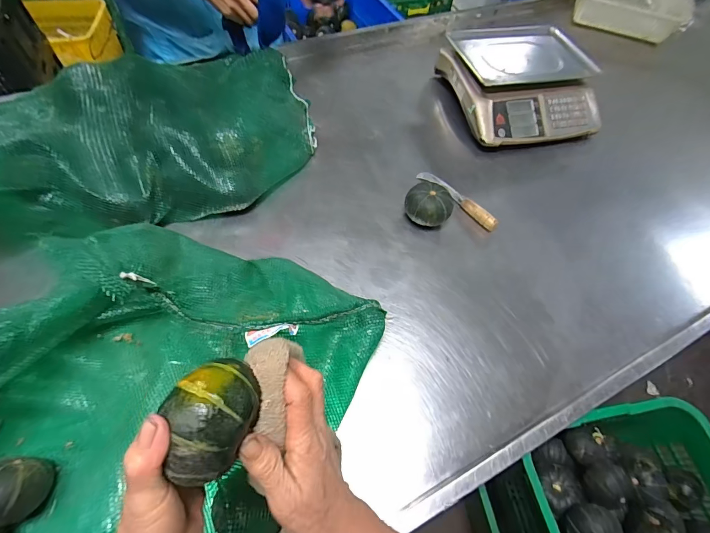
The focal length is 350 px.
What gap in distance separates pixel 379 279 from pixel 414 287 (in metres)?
0.067

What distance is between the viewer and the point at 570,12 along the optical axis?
4.029ft

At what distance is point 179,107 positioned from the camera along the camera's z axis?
2.232 feet

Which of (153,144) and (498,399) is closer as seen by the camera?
(498,399)

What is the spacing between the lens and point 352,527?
0.869ft

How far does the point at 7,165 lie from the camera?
0.531 m

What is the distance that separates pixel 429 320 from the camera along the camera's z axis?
61.7 cm

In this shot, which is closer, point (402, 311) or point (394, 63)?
point (402, 311)

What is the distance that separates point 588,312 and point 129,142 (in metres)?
0.909

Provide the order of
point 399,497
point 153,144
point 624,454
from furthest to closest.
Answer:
point 624,454
point 153,144
point 399,497

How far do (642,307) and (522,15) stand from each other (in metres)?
1.062

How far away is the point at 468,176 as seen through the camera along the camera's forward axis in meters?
0.811

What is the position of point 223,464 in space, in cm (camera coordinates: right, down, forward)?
(-8.5, 12.7, 22.8)

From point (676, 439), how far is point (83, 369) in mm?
1188

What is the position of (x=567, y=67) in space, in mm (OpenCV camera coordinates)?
(513, -482, 856)

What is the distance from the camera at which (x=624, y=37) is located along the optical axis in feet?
3.638

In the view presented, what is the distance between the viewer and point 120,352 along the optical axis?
0.546 metres

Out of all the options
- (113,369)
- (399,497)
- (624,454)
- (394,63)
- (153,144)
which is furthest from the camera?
(394,63)

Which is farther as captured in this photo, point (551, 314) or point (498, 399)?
point (551, 314)

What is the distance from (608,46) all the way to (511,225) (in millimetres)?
902

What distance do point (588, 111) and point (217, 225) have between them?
0.901 m

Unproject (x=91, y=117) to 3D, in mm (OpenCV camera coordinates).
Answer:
(-493, -278, 662)

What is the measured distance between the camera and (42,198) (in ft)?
1.906
